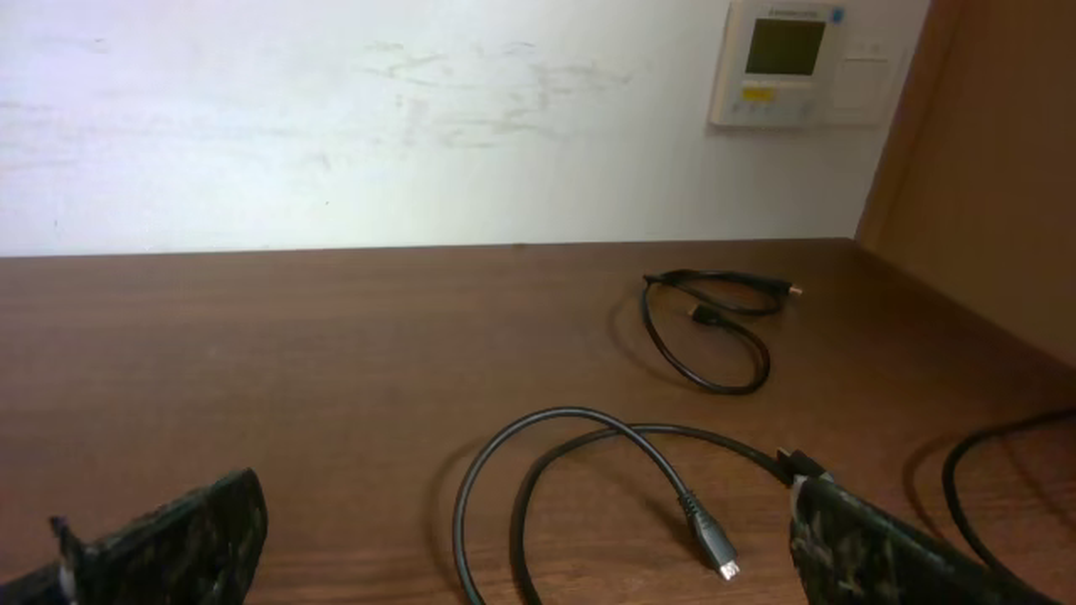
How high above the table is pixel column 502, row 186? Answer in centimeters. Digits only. 7.0
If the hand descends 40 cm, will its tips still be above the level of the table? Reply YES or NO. NO.
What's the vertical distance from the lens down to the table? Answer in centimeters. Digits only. 25.2
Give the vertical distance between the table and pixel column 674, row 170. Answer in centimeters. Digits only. 8.9
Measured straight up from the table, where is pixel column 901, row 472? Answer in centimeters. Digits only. 0.0
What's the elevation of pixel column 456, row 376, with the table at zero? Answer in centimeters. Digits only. 0.0
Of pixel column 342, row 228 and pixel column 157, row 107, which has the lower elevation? pixel column 342, row 228
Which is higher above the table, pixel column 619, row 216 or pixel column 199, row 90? pixel column 199, row 90
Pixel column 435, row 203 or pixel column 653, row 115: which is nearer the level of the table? pixel column 435, row 203
